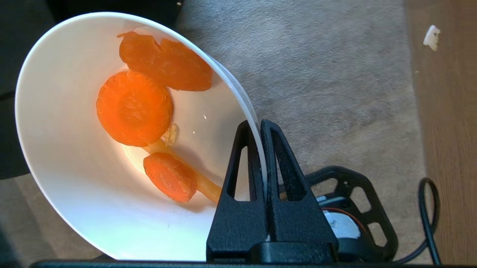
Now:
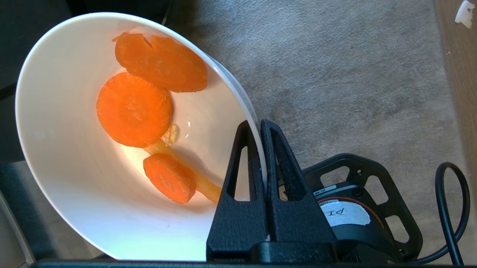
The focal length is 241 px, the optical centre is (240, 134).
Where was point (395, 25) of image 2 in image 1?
[373, 43]
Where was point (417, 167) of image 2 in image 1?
[386, 173]
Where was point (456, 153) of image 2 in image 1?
[418, 161]
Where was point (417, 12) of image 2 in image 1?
[392, 32]
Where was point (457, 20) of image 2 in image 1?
[425, 42]
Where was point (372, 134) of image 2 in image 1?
[348, 143]
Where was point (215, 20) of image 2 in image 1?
[201, 26]
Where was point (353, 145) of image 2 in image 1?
[331, 153]
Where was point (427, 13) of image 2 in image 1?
[400, 34]
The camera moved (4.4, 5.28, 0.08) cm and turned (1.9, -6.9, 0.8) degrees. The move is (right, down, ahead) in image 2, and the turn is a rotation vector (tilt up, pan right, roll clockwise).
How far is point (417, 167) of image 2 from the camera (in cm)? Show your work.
Match in image 1: (386, 173)
Lens distortion: small
Without the rotation = (386, 173) rotated by (-1.9, 6.9, -0.8) degrees = (431, 183)
Parallax in y = 183 - 167 = 16 px
Pixels from centre = 183 - 134 = 49 px
Depth = (focal length * move down - pixels from centre * move ahead) / parallax = (241 * 5.28 - 49 * 0.08) / 16 = (1272.48 - 3.92) / 16 = 1268.56 / 16 = 79.3 cm
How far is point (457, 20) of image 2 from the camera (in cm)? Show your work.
Match in image 1: (425, 42)
Lens distortion: small
Without the rotation = (425, 42) rotated by (-1.9, 6.9, -0.8) degrees = (472, 39)
Parallax in y = 39 - 20 = 19 px
Pixels from centre = 39 - 134 = -95 px
Depth = (focal length * move down - pixels from centre * move ahead) / parallax = (241 * 5.28 - (-95) * 0.08) / 19 = (1272.48 - (-7.6)) / 19 = 1280.08 / 19 = 67.4 cm
